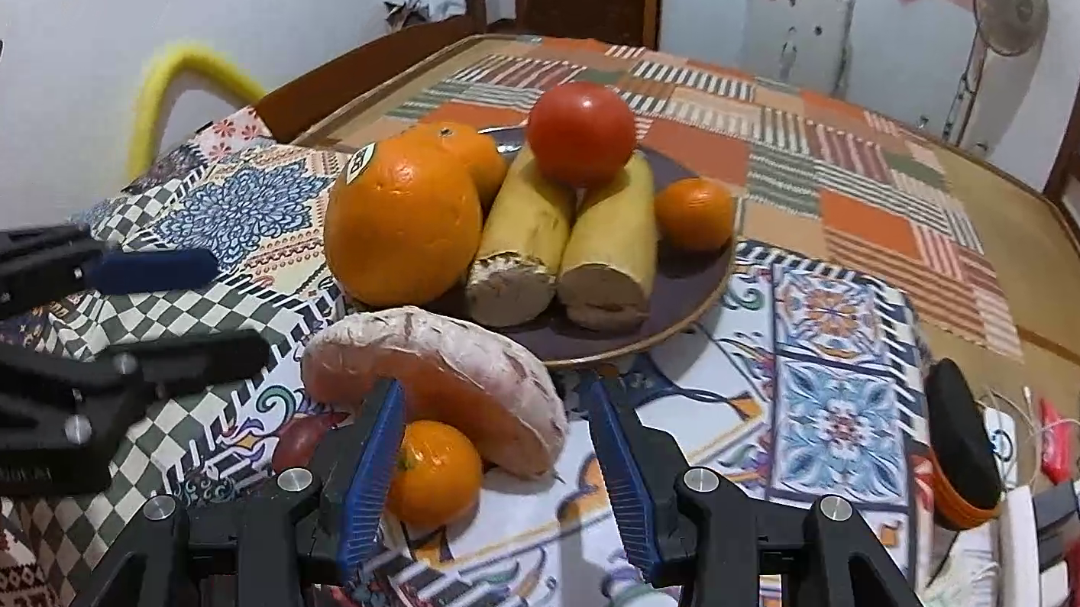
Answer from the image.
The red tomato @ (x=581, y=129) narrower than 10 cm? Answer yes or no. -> Yes.
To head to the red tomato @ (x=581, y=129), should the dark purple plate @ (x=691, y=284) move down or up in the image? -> Up.
